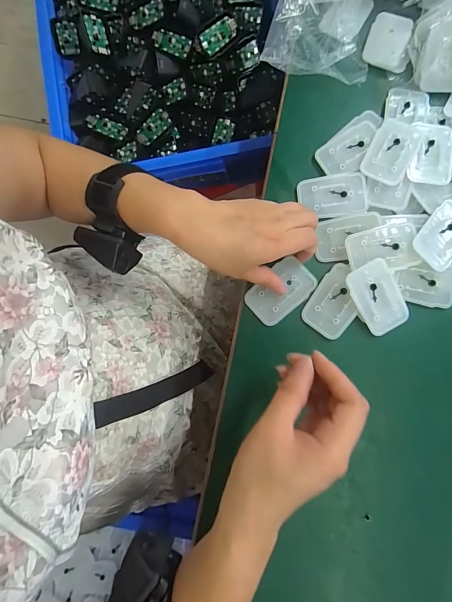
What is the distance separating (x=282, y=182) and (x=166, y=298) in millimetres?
199

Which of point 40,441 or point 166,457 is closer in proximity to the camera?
point 40,441

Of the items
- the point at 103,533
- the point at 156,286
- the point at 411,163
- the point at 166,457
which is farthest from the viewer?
the point at 103,533

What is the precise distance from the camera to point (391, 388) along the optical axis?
0.31 meters

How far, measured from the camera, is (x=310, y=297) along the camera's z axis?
319 mm

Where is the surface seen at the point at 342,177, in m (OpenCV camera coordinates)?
(0.122, -0.129, 0.315)

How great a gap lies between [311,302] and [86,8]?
22.45 inches

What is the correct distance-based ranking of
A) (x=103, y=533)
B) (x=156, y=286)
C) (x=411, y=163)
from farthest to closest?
1. (x=103, y=533)
2. (x=156, y=286)
3. (x=411, y=163)

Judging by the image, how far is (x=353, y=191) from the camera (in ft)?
1.03

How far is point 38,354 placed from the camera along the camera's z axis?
0.23m

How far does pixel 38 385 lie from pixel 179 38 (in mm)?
533

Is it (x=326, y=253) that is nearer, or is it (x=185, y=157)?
(x=326, y=253)

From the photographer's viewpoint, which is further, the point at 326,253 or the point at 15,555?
the point at 326,253

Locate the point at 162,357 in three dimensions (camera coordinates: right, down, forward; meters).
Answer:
(-0.069, 0.060, 0.364)

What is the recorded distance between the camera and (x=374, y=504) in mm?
304

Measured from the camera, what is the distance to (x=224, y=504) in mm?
224

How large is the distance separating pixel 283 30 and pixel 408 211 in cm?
23.7

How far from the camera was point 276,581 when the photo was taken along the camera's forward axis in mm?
312

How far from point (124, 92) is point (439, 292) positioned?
540 millimetres

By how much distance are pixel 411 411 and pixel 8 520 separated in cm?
31.2

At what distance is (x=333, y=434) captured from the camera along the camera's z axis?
213 millimetres

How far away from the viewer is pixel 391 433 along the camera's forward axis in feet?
1.00

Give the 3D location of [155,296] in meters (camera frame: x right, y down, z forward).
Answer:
(-0.085, -0.008, 0.398)
